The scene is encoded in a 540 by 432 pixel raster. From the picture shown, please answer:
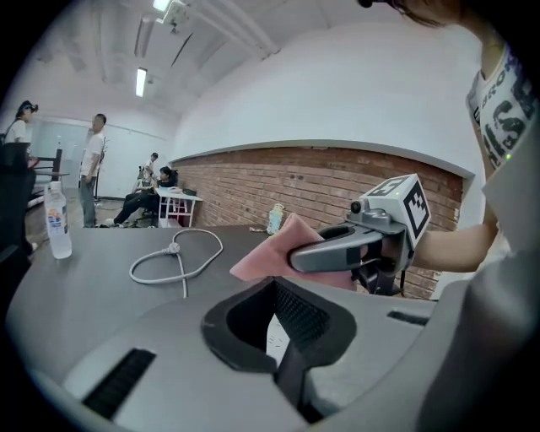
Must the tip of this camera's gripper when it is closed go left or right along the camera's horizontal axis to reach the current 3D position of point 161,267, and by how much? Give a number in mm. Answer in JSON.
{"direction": "left", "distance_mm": 328}

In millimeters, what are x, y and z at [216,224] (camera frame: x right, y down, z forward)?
(-694, 138, 1557)

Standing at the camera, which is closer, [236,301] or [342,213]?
[236,301]

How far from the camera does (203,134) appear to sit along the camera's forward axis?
5.662ft

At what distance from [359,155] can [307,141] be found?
35.3 cm

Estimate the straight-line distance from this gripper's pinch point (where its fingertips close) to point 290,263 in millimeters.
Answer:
28

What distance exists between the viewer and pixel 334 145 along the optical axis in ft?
2.30

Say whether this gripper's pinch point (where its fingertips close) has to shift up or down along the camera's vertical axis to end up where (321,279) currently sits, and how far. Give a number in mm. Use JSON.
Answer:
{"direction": "down", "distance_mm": 22}

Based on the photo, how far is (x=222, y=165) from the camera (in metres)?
1.55

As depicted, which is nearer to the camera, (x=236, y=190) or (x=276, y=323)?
(x=276, y=323)

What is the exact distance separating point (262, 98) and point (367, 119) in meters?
1.00

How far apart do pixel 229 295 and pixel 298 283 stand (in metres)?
0.05

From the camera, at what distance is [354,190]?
70.5 cm

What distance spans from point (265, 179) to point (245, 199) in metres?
0.30

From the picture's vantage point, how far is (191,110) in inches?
97.97

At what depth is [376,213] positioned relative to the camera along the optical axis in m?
0.13

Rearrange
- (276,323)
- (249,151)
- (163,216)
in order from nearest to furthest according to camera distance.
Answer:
(276,323) → (249,151) → (163,216)

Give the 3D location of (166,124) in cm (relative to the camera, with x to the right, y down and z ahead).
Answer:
(-333.5, -288.1, 289.8)

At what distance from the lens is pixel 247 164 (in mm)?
1266

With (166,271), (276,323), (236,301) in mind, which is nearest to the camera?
(236,301)

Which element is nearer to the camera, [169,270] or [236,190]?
[169,270]

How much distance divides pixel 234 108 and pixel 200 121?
116.2 cm

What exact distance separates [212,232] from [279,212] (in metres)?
0.45

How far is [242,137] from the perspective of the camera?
3.706ft

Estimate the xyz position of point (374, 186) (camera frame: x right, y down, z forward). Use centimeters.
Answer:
(62.1, -16.9, 63.5)

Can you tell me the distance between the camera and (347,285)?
143 millimetres

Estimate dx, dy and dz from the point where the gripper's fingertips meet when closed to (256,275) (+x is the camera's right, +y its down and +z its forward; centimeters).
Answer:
(-2.4, 1.4, 2.1)
